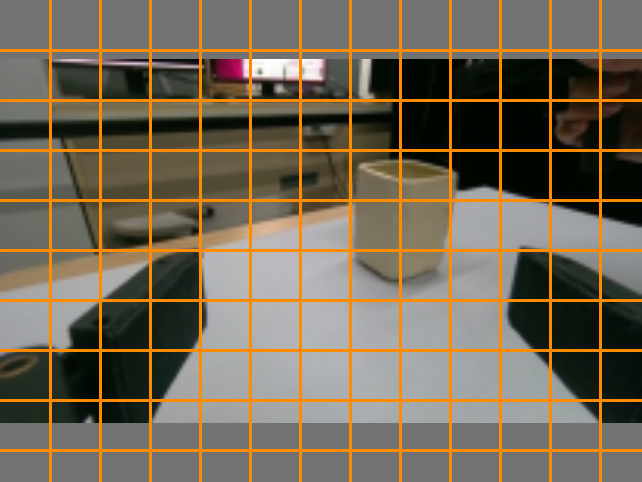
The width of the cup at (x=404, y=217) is 3.7 inches.
